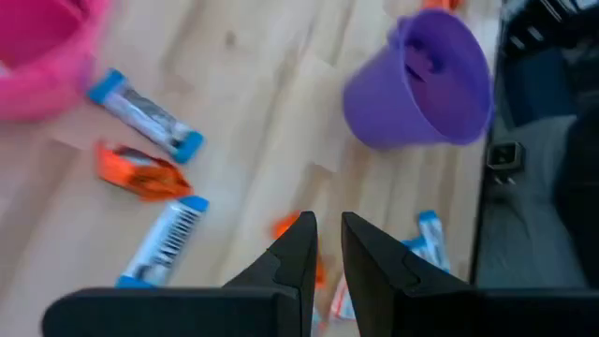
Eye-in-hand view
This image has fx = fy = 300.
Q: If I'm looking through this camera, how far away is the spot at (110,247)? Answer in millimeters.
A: 247
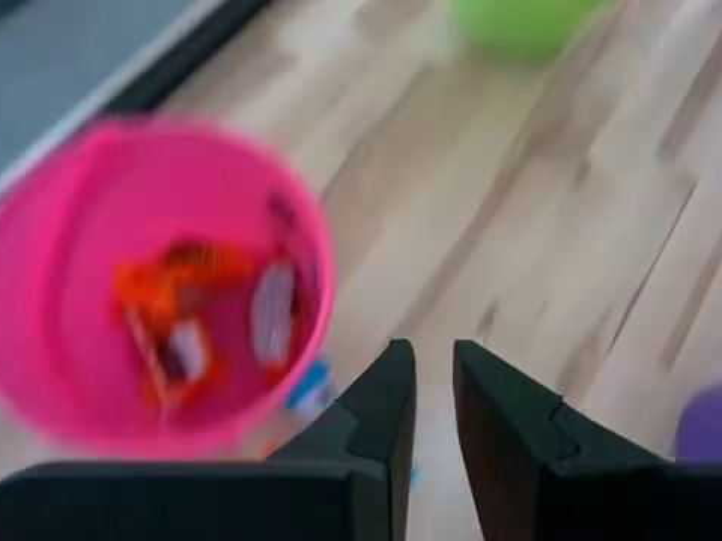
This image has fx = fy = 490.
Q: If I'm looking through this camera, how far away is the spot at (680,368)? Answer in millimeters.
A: 327
